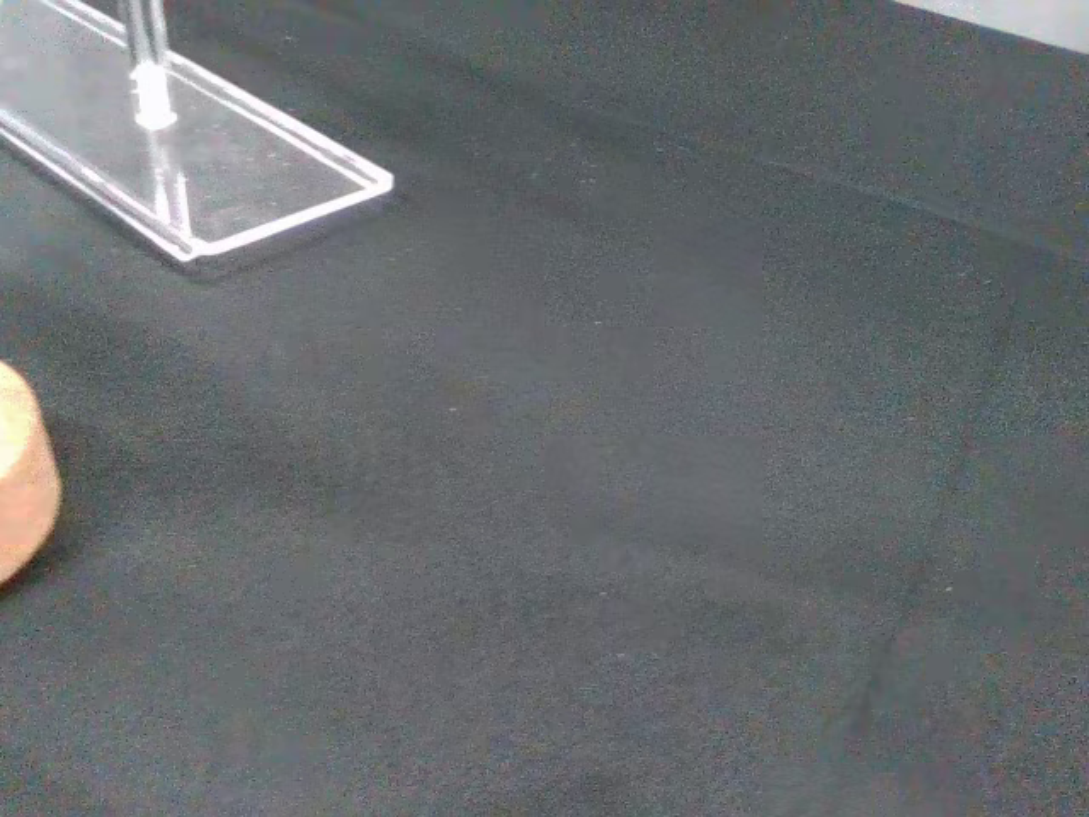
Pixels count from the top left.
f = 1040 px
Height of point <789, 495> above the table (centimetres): 0.0
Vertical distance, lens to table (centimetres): 21.6
